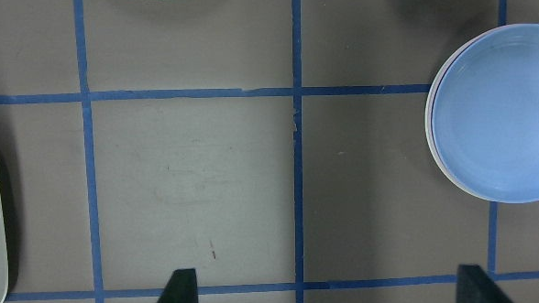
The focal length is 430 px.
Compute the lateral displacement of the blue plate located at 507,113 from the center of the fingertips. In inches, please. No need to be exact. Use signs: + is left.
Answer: -9
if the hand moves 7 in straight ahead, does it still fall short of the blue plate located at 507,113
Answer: Yes.
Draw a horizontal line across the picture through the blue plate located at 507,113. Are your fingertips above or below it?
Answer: Below.
